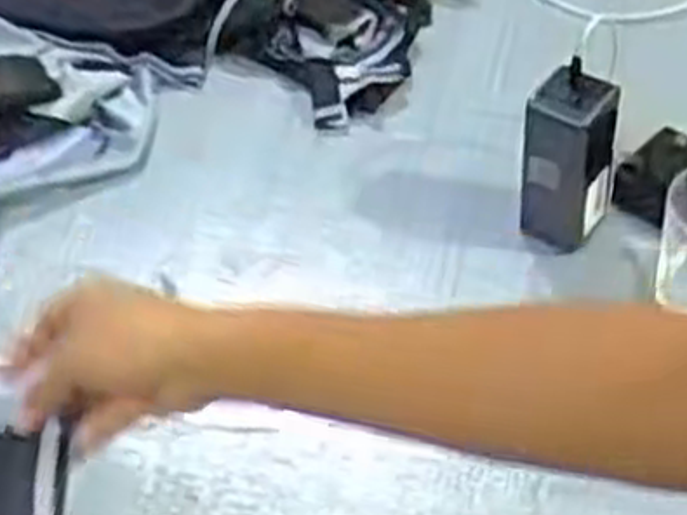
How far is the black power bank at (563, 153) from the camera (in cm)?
90.5
